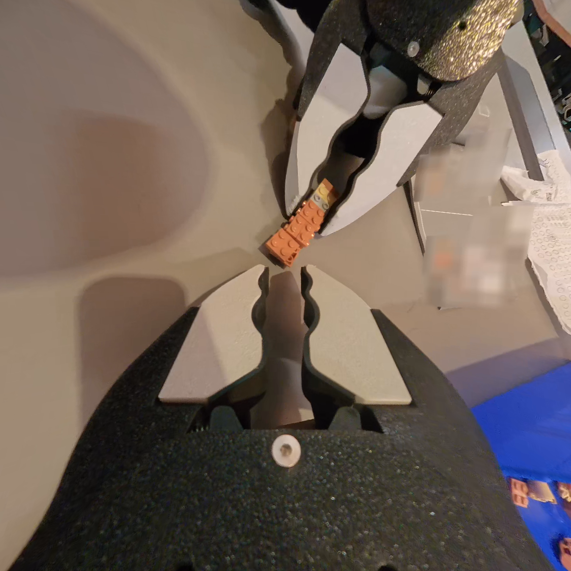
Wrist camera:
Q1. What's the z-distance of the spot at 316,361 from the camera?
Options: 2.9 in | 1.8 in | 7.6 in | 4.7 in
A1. 2.9 in

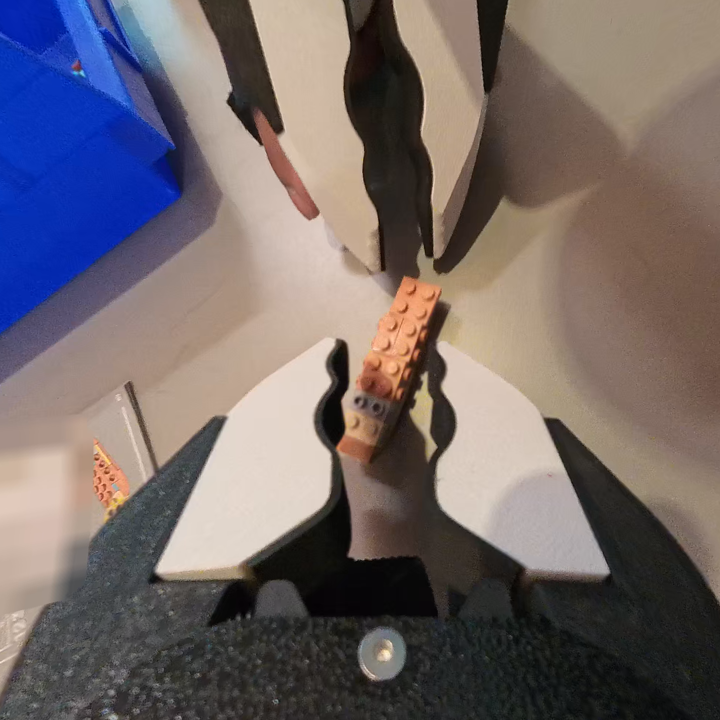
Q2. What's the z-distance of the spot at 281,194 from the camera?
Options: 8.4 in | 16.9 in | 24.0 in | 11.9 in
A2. 8.4 in

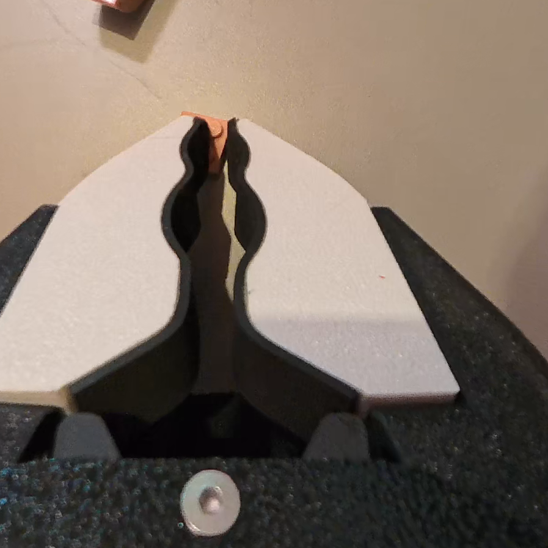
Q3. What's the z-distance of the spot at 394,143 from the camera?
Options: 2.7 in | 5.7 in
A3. 5.7 in

